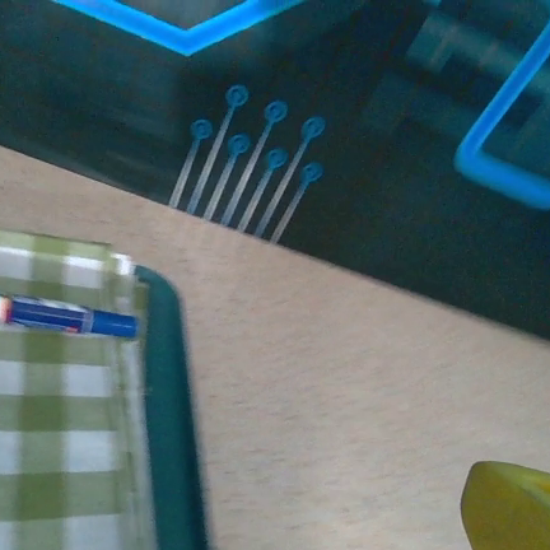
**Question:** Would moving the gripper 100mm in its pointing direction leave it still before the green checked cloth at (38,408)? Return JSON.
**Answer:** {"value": true}

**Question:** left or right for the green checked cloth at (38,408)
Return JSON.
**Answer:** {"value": "left"}

